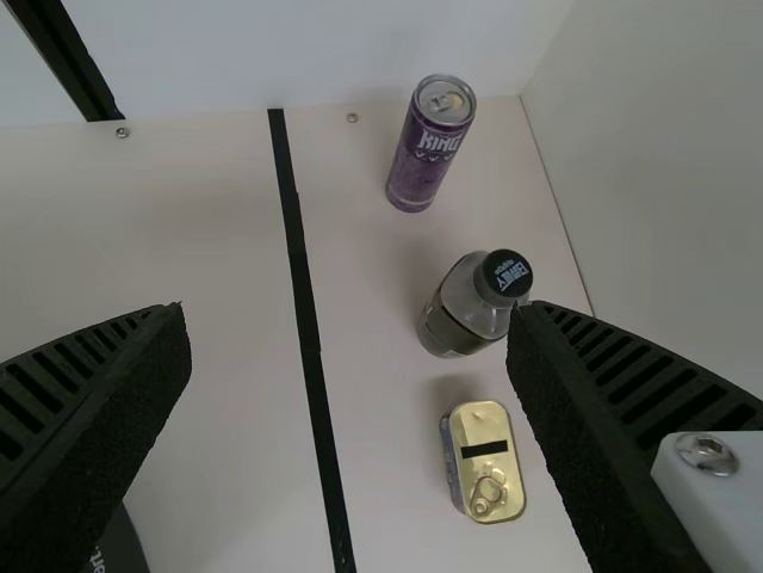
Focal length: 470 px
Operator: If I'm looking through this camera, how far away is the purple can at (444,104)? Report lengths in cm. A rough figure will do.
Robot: 39 cm
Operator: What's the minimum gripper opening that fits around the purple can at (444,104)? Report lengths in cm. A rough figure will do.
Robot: 5 cm
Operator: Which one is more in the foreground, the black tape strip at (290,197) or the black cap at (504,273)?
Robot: the black cap
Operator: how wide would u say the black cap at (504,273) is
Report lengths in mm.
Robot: 41 mm
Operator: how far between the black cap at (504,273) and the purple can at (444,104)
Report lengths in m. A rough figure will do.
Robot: 0.16 m
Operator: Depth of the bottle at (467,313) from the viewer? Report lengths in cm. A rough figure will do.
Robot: 36 cm
